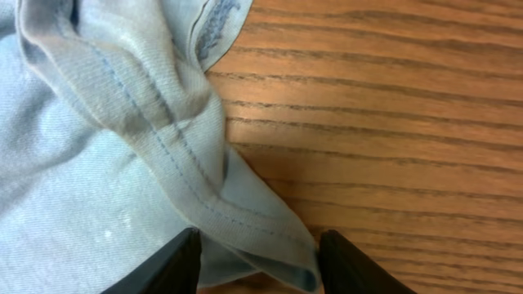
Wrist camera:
Q: Which way should I jog the tool to line it up with the fabric at column 124, row 172, left or right?
A: left
Q: Depth estimate for the fabric at column 124, row 172, please. (Unit: cm)
A: 11
